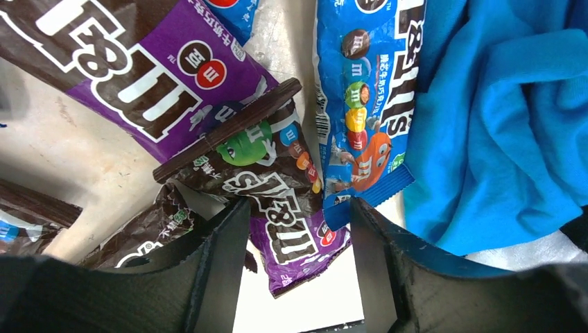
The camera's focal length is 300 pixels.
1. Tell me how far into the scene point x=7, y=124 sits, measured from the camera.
10.4 cm.
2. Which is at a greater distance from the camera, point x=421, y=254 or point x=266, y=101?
Point x=266, y=101.
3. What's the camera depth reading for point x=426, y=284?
6.1 cm.
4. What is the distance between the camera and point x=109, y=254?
12.9 cm.
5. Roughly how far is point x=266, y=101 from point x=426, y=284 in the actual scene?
7.7 cm.
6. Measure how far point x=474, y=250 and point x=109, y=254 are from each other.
20.8 cm.
